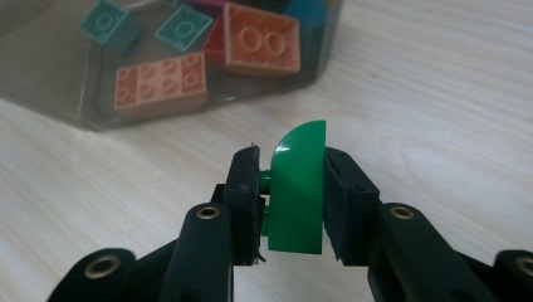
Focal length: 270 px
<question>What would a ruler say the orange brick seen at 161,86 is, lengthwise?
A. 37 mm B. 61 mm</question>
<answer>B</answer>
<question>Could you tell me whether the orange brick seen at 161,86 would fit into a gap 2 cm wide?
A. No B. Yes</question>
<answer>A</answer>
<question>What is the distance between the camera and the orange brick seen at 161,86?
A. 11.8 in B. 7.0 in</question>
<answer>B</answer>
